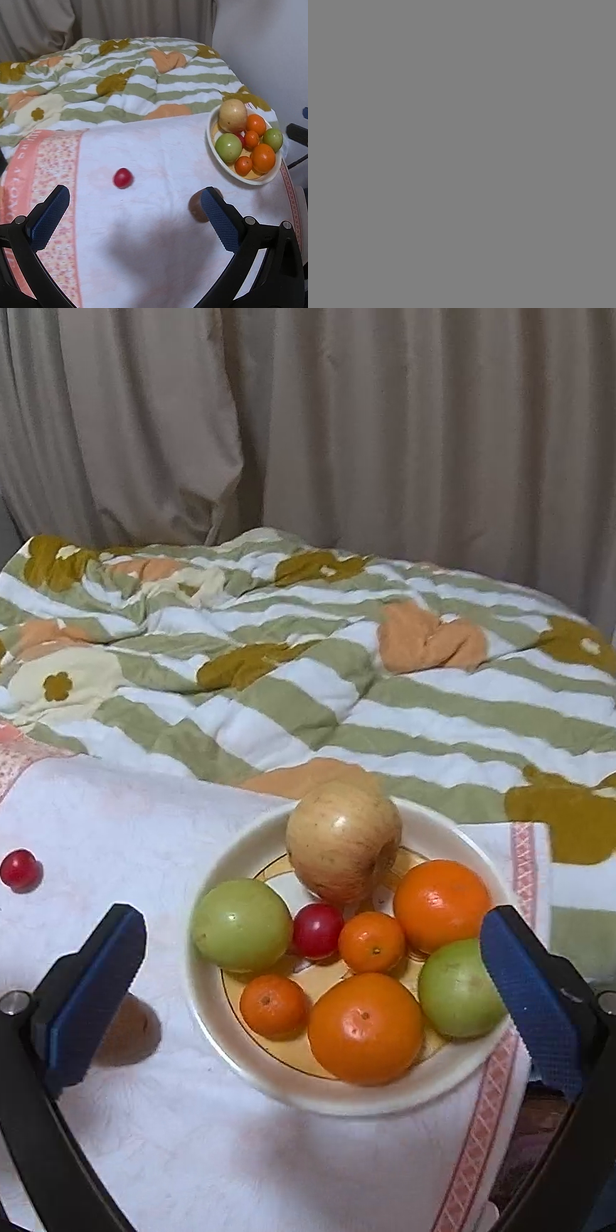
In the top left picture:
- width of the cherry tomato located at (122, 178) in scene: 3 cm
